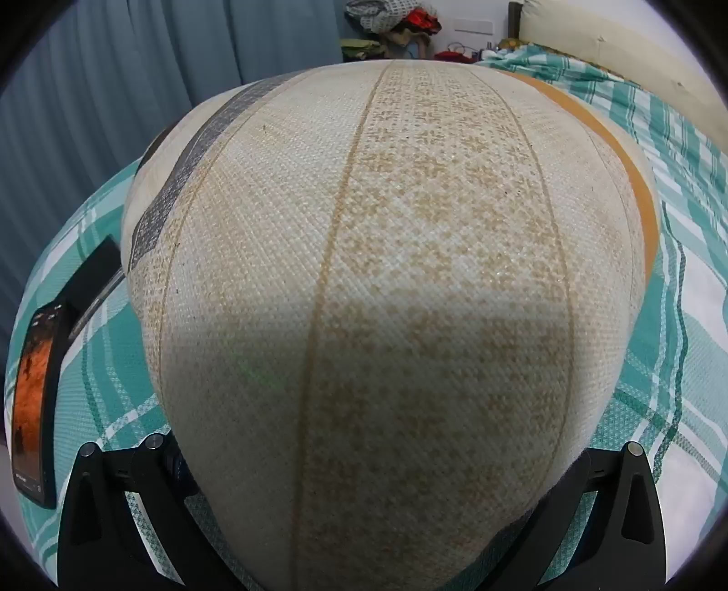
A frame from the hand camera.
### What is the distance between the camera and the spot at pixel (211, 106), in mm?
127mm

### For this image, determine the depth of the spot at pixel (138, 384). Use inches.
3.5in

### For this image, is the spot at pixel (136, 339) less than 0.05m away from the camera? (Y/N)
N

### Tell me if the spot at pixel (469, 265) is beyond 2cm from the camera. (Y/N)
Y

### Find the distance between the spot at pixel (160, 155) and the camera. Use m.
0.115m

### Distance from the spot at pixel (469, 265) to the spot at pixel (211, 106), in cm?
18.4cm

